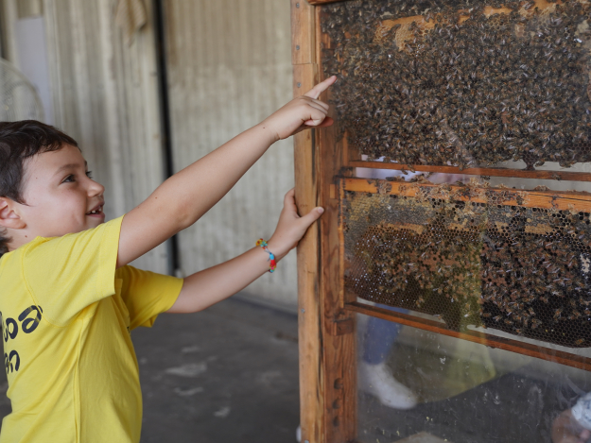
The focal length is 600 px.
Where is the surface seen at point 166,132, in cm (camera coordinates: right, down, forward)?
(-106, -73, 486)

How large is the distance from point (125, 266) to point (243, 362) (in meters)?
2.01

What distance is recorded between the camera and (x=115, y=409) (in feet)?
4.48

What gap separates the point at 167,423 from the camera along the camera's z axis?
2.80 m

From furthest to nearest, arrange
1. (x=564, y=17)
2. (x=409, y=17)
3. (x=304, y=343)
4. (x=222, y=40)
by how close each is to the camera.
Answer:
1. (x=222, y=40)
2. (x=304, y=343)
3. (x=409, y=17)
4. (x=564, y=17)

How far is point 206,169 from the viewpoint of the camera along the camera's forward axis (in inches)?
46.1

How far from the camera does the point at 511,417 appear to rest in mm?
1304

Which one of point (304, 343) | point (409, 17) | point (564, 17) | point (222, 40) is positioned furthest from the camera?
point (222, 40)

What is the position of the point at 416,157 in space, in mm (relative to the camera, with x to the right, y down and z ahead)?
(270, -143, 1342)

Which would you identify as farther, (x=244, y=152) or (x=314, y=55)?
(x=314, y=55)

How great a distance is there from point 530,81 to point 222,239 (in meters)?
3.65

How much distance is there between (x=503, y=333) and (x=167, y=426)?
1950 mm

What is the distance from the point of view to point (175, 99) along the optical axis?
185 inches

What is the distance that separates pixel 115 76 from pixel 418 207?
3.98 m

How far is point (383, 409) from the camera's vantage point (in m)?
1.54

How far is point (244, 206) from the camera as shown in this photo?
443 centimetres

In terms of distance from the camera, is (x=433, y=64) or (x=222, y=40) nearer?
(x=433, y=64)

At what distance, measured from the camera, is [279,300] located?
4362 millimetres

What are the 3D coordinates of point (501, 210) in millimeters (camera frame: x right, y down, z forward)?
(420, -23, 1233)

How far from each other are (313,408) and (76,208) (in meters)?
0.79

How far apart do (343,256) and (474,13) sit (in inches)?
24.9

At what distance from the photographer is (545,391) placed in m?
1.26

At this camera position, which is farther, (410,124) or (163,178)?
(163,178)
